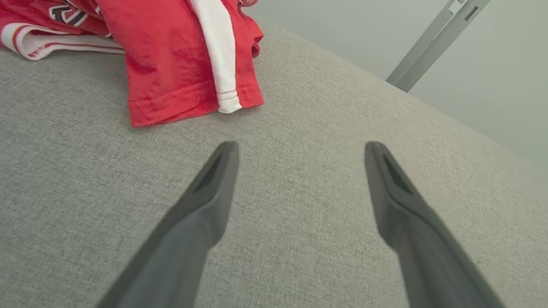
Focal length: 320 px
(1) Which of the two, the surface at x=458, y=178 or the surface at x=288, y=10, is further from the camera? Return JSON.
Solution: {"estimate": "surface at x=288, y=10"}
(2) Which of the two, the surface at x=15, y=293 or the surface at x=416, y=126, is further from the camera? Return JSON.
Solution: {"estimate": "surface at x=416, y=126"}
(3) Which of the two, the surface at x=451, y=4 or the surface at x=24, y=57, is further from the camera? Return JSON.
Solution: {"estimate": "surface at x=451, y=4"}
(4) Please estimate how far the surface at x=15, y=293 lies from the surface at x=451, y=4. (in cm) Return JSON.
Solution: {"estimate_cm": 82.9}
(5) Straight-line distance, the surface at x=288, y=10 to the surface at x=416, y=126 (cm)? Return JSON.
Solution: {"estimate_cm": 46.5}
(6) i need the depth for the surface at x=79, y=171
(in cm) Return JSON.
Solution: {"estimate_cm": 19.4}
